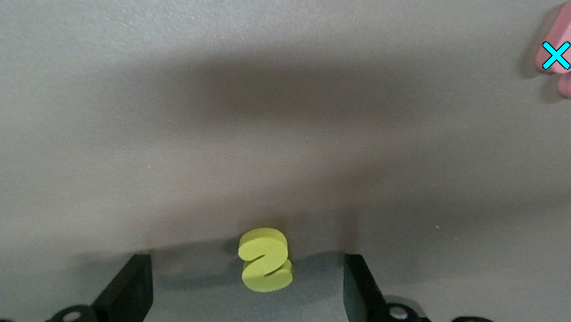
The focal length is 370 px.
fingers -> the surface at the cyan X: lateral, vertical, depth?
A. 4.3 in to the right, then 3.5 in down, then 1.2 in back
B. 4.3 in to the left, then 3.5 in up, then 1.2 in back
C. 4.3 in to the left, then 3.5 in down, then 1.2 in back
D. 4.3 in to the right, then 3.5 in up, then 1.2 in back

D.

